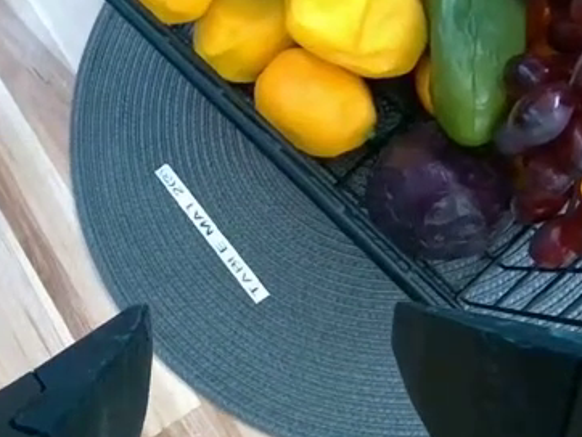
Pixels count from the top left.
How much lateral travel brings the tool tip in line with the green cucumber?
Right 0.081 m.
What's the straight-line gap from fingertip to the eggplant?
~0.143 m.
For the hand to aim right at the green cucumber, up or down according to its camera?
Up.
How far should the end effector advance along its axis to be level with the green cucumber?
~0.124 m.
